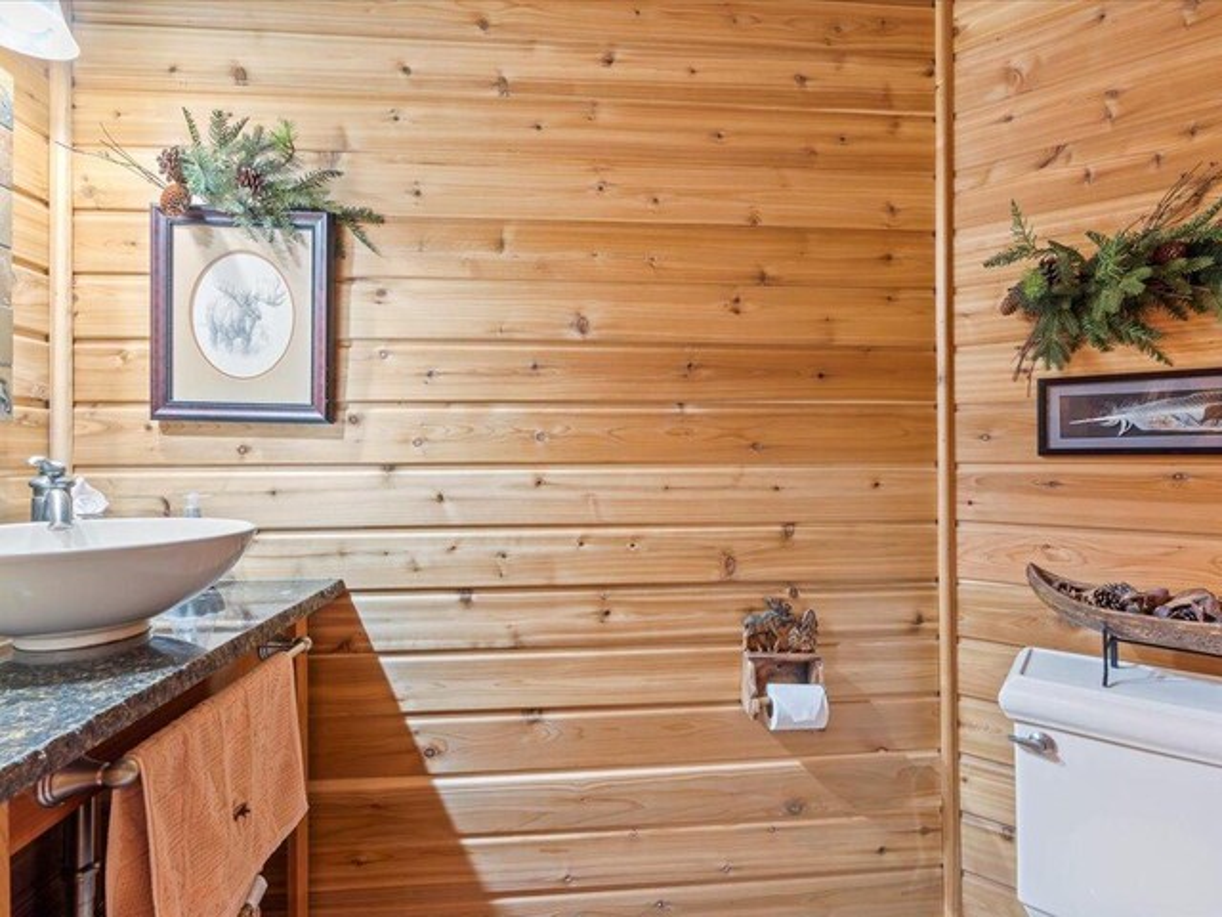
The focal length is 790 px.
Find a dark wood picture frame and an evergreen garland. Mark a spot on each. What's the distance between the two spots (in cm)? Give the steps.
Dark wood picture frame: at (167, 327), depth: about 171.1 cm
Evergreen garland: at (245, 178), depth: about 168.6 cm
Difference across the image: about 36.2 cm
Depth difference = 171.1 - 168.6 = 2.5 cm
Total distance = sqrt(difference across the image^2 + depth difference^2) = sqrt(36.2^2 + 2.5^2) = 36.3 cm
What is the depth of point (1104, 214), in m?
1.688
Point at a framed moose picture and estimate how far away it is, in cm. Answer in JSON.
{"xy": [241, 319], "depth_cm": 172.8}
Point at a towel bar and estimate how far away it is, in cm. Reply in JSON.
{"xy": [126, 767], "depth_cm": 106.7}
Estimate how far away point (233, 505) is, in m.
1.739
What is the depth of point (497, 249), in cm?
179.0
